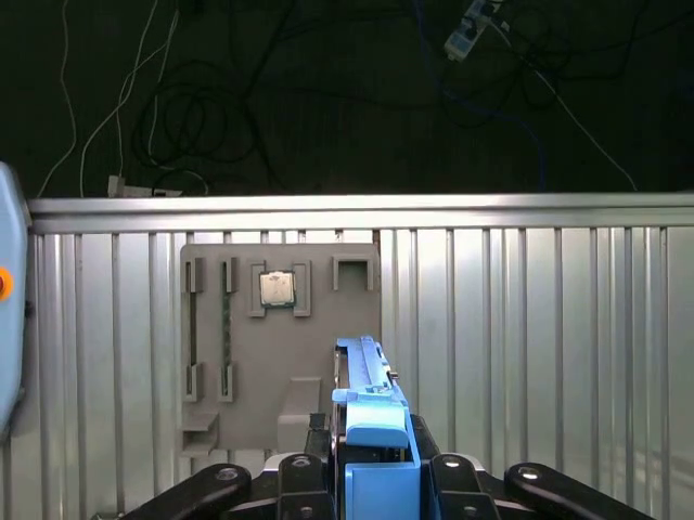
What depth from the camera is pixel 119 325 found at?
451 mm

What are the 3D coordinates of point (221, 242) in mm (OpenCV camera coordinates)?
(-132, -25, 451)

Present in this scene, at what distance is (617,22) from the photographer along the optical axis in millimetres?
1298

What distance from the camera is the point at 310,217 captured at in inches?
17.94

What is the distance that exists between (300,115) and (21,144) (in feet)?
2.75

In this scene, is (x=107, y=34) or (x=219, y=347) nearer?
(x=219, y=347)

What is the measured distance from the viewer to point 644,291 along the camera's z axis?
467mm

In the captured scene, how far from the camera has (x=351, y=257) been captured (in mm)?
423

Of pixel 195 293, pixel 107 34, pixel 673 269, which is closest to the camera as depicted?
pixel 195 293

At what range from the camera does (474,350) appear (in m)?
0.46

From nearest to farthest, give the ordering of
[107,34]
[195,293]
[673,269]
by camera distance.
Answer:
[195,293], [673,269], [107,34]

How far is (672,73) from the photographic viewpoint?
130.6cm

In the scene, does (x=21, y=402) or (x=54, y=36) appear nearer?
(x=21, y=402)

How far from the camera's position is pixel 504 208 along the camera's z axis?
1.513 ft

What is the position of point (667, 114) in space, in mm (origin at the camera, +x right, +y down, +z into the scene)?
(989, -468, 1309)

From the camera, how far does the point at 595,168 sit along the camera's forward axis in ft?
4.29

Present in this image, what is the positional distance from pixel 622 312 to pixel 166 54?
133.9 centimetres

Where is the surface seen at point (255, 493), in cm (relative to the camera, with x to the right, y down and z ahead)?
(-2.2, 5.6, 10.4)

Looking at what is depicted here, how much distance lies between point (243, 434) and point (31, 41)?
1.43m

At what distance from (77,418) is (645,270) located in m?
0.64

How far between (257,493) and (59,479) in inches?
18.89

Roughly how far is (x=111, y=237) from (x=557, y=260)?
0.48m

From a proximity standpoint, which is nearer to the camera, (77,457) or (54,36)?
(77,457)
